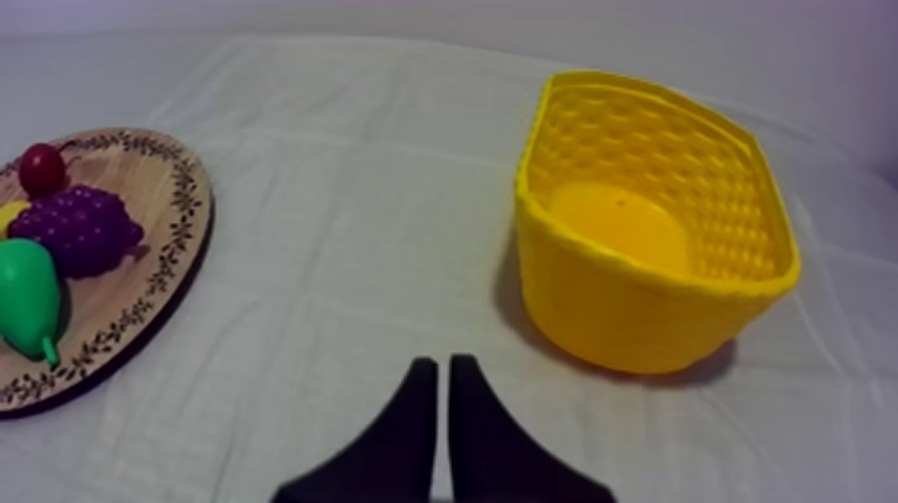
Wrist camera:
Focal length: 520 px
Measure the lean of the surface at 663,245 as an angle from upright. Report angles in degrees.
89

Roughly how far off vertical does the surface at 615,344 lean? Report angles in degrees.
6

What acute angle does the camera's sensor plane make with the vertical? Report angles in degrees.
46

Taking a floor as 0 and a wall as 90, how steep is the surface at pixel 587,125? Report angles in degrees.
83

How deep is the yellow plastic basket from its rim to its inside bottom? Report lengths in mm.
102

